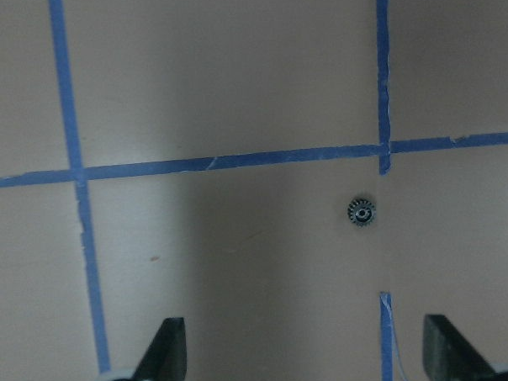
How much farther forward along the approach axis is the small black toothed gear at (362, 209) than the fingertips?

16.4 centimeters

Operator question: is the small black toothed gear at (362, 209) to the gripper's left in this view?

no

